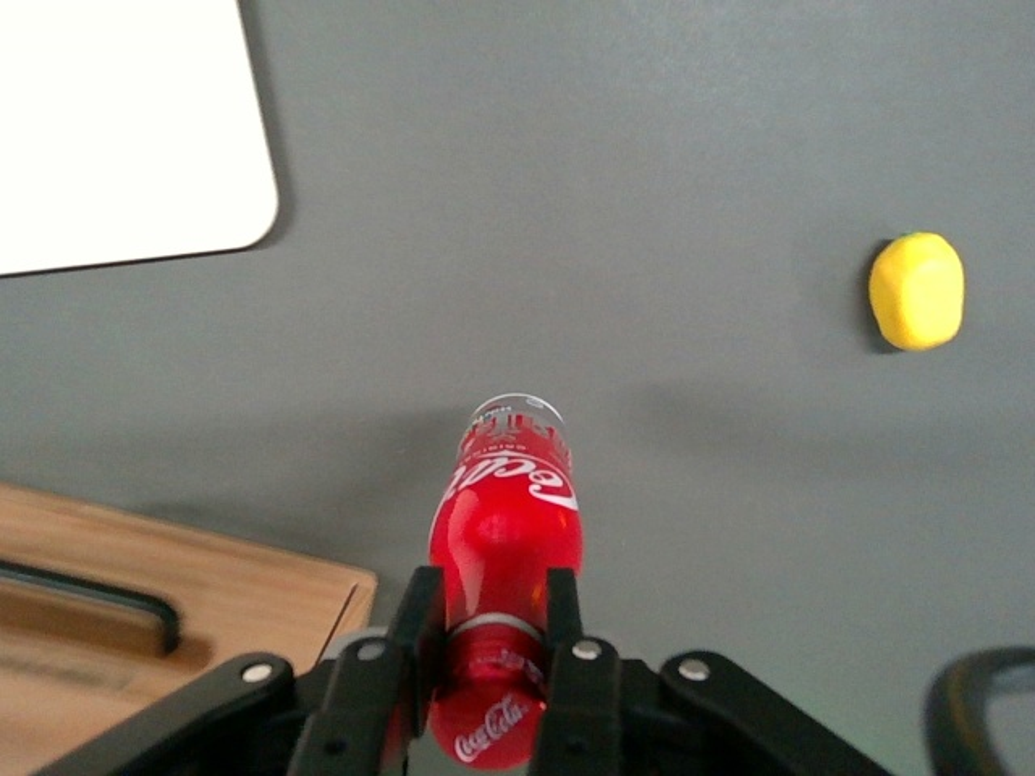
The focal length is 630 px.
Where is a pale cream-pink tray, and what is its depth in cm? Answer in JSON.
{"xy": [115, 130], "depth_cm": 40.6}
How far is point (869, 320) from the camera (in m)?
0.452
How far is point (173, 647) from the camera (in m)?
0.371
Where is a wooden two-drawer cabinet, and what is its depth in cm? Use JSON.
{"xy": [146, 608], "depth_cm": 36.1}
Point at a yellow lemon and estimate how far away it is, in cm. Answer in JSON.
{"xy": [916, 290], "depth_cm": 40.4}
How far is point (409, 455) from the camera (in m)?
0.476
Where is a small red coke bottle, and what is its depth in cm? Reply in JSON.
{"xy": [506, 518], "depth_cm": 18.7}
